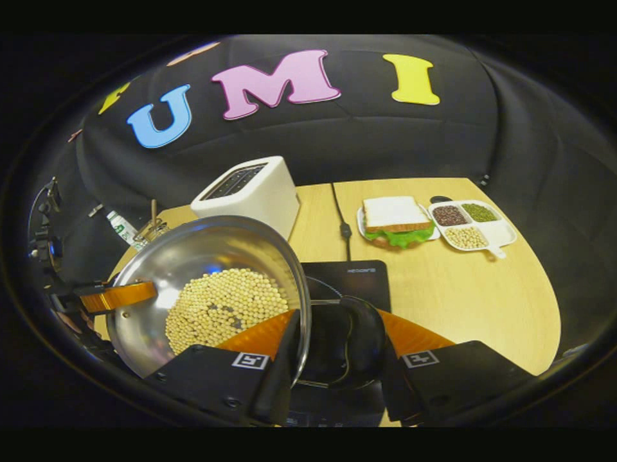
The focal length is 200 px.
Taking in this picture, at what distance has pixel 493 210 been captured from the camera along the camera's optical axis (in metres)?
0.26

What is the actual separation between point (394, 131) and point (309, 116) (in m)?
0.28

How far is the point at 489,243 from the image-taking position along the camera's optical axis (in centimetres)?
21.2

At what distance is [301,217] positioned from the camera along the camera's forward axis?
1.330ft

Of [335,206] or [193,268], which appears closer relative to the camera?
[193,268]

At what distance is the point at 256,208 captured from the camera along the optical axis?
0.27 meters

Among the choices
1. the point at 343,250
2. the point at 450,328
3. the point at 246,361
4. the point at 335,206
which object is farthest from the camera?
the point at 335,206

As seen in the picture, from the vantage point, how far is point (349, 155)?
605 millimetres

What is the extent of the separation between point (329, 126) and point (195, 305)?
627mm

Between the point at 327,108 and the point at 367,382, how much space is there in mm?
677

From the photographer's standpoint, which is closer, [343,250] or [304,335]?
[304,335]

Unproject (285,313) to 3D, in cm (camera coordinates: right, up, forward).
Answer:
(-1.9, -6.7, 12.9)

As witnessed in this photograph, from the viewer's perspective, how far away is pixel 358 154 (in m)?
0.60

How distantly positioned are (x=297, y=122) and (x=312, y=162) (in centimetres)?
17.6

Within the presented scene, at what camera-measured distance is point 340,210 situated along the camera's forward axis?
0.39 m

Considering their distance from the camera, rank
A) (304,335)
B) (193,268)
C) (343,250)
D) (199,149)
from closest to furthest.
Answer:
(304,335) → (193,268) → (343,250) → (199,149)

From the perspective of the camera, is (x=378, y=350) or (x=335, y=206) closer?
(x=378, y=350)

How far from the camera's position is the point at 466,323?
0.14 metres

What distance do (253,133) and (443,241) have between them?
0.67 m

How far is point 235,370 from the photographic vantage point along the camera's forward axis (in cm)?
5.3

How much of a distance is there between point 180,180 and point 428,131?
102.4 centimetres

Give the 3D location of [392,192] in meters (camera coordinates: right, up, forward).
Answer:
(0.187, 0.103, 0.407)

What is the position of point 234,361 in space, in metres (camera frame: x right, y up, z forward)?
(-0.036, -0.063, 0.060)
